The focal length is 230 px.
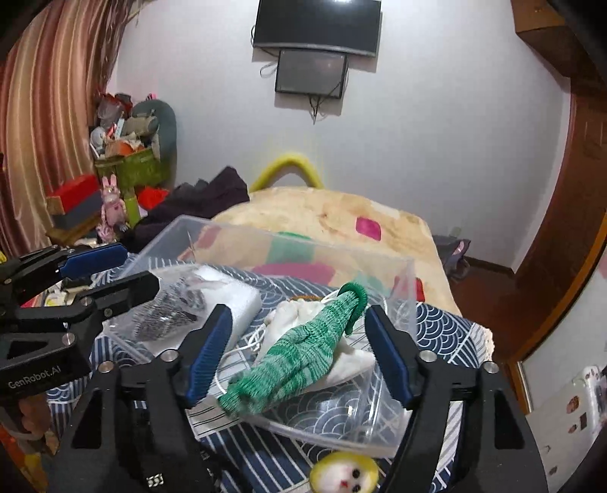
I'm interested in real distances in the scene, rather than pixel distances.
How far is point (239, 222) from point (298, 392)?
534 millimetres

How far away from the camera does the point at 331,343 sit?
4.95 inches

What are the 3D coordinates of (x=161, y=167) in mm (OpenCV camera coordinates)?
(-992, -624, 1432)

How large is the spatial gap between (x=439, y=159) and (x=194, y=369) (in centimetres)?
164.1

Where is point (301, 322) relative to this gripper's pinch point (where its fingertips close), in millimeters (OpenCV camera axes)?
(3, 19, 51)

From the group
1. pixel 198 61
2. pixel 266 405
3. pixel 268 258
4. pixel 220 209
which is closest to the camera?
pixel 266 405

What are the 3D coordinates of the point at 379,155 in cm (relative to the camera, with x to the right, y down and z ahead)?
(51.5, -60.5, 132.1)

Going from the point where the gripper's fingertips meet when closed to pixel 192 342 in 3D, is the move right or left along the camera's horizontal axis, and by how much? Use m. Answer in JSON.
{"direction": "left", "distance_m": 0.042}

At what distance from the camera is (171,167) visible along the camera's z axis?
5.207 ft

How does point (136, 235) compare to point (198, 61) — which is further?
point (198, 61)

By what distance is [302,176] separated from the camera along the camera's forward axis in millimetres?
1483

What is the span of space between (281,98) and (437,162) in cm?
107.2

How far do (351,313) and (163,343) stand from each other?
15.3 cm

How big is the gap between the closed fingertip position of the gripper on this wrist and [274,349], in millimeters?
28

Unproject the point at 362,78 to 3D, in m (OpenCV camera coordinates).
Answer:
(0.382, -1.018, 1.061)

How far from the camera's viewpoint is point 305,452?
0.441ft

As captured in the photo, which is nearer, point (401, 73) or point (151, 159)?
point (401, 73)

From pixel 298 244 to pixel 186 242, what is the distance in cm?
13.9

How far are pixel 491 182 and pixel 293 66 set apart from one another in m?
1.53

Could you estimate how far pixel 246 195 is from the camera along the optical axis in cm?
82.7

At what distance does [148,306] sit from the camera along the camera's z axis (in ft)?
0.52

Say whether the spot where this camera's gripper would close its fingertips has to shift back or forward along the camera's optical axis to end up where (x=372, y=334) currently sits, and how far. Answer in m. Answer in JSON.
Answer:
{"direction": "back", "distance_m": 0.027}

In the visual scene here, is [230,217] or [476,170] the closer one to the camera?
[230,217]

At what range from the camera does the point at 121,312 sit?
0.10 m

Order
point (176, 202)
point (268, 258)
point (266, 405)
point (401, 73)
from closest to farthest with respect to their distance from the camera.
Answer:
point (266, 405), point (268, 258), point (176, 202), point (401, 73)

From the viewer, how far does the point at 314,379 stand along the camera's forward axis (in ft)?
0.35

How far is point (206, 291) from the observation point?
19.1 cm
